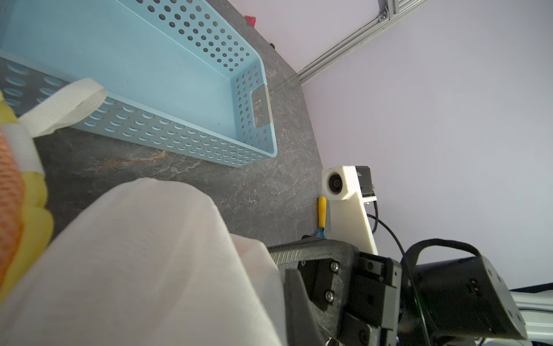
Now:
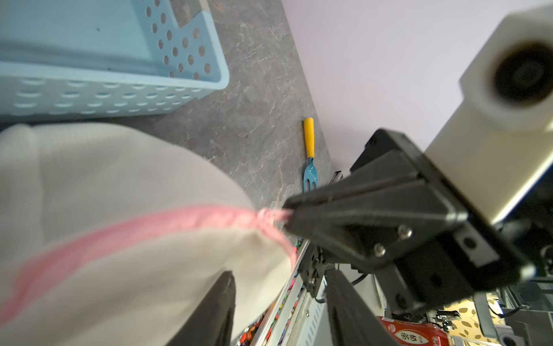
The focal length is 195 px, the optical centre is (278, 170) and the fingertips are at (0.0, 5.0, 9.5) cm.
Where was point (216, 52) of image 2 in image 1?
[273, 141]
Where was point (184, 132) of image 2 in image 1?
[241, 180]
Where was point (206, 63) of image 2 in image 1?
[266, 145]
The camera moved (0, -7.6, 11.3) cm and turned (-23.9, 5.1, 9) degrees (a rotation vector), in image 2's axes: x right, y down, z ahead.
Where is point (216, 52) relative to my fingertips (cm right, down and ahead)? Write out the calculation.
In image 1: (273, 141)
Lens distortion: small
With the camera's turn undone = (273, 141) rotated by (23.9, -5.1, -9) degrees = (240, 49)
Disparity in x = 240 − 216 = 24 px
Pixels from centre = 240 − 278 = -38 px
Depth = (focal length × move right − pixels from centre × move ahead) ÷ disparity = (195 × 0 − (-38) × 11.3) ÷ 24 = (0 − (-429.4)) ÷ 24 = 429.4 ÷ 24 = 17.9 cm
Right of the camera ≈ -5.7 cm
Down from the camera ≈ -10.2 cm
Offset = (right, down, depth) − fingertips = (-5.7, -10.2, 17.9) − (0.0, 5.0, 9.5) = (-5.7, -15.2, 8.4) cm
Between the fingers? no
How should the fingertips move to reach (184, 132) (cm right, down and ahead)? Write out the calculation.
In image 1: (241, 180)
Lens distortion: small
With the camera's turn undone = (241, 180) rotated by (23.9, -5.1, -9) degrees = (215, 103)
Disparity in x = 215 − 184 = 31 px
Pixels from centre = 215 − 278 = -63 px
Depth = (focal length × move right − pixels from centre × move ahead) ÷ disparity = (195 × 0 − (-63) × 11.3) ÷ 31 = (0 − (-711.9)) ÷ 31 = 711.9 ÷ 31 = 23.0 cm
Right of the camera ≈ -11.2 cm
Down from the camera ≈ -4.2 cm
Offset = (right, down, depth) − fingertips = (-11.2, -4.2, 23.0) − (0.0, 5.0, 9.5) = (-11.2, -9.2, 13.5) cm
Between the fingers? no
